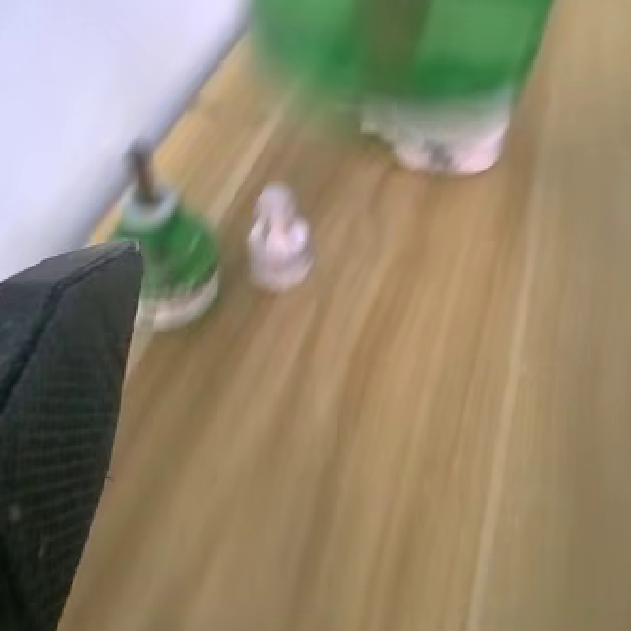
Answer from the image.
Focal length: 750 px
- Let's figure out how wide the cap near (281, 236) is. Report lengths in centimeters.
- Best guess: 2.5 centimeters.
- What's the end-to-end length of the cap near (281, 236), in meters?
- Maybe 0.044 meters.
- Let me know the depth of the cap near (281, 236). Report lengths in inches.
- It's 11.9 inches away.
